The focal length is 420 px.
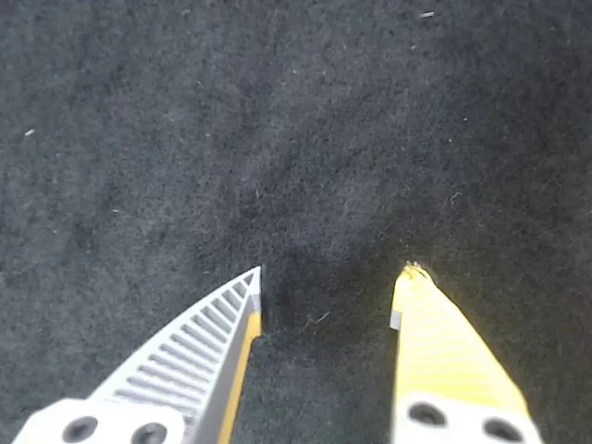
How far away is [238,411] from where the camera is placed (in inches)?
5.48

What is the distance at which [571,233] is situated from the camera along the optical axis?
130mm

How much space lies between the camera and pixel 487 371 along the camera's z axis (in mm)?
88

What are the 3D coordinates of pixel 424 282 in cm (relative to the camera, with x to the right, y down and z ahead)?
(3.9, 1.9, 12.0)

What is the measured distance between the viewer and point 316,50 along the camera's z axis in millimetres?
125

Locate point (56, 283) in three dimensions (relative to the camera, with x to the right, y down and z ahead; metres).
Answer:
(-0.074, 0.021, 0.136)

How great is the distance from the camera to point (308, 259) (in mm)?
132

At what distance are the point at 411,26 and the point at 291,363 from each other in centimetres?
10.9

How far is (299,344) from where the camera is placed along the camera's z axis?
0.136 metres

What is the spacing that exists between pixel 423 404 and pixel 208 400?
0.131 feet

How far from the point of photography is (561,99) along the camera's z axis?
0.412 feet

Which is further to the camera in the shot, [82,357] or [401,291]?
[82,357]

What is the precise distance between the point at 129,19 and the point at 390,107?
8.2 centimetres

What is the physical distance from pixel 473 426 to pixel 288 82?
0.099 meters

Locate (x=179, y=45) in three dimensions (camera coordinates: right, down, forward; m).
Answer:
(-0.032, -0.051, 0.126)

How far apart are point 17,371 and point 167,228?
71 mm

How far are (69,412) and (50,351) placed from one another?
7.9cm

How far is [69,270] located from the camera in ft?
0.445

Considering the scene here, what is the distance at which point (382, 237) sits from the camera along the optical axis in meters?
0.131
